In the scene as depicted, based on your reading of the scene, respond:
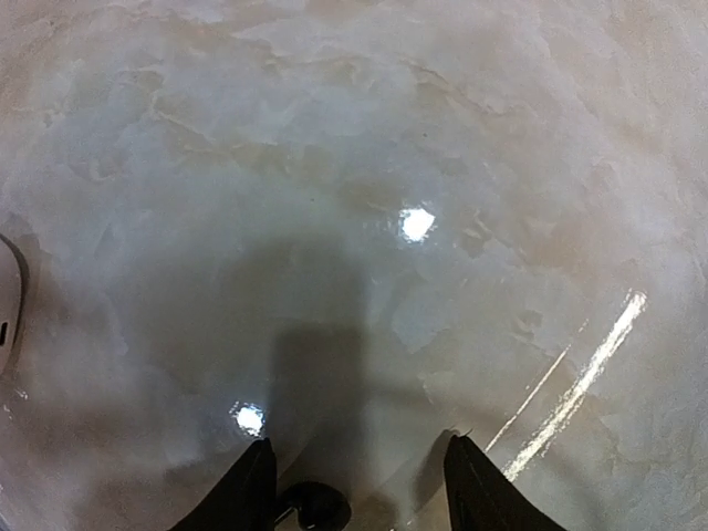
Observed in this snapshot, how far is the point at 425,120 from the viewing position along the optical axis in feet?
0.319

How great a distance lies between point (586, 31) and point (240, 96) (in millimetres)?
119

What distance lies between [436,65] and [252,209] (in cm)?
6.6

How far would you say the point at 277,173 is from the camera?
97 mm

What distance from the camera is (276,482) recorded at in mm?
93

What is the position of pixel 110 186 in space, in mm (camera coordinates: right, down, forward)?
(-76, -24, 98)

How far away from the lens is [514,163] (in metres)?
0.097

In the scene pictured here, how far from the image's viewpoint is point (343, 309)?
9.6cm

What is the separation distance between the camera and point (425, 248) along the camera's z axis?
96 mm

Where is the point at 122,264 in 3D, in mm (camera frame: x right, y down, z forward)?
(-69, 0, 97)

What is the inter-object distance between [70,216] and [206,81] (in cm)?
6.2

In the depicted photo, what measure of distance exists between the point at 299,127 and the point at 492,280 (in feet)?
0.218

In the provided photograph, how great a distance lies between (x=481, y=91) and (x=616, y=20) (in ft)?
0.244

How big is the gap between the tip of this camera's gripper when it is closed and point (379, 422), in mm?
12

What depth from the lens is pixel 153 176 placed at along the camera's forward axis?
0.321ft

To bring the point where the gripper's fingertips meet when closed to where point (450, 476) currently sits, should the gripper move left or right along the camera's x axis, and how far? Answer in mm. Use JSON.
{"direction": "right", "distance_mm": 24}

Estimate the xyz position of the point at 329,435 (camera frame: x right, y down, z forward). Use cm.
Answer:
(-0.7, 4.7, 9.6)

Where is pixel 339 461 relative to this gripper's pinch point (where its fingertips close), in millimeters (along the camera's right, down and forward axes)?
(-6, 3, 2)

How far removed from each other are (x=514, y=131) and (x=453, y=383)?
2.86 inches

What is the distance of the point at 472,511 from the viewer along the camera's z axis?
0.228 feet

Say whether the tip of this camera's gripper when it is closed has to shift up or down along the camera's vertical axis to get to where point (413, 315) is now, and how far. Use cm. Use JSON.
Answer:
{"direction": "up", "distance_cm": 3.9}

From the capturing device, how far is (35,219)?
0.098 meters
